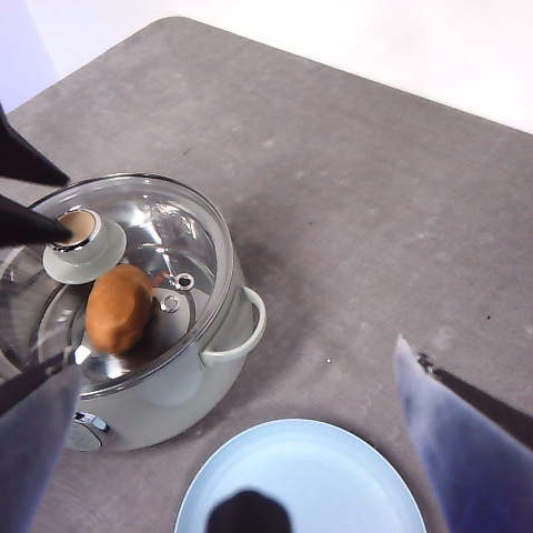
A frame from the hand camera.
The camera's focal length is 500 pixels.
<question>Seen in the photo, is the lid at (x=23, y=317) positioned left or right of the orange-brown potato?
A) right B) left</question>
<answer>B</answer>
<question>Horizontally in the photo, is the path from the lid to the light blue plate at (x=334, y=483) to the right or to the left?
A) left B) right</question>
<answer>B</answer>
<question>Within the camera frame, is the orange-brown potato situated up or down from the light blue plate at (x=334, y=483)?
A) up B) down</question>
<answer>A</answer>
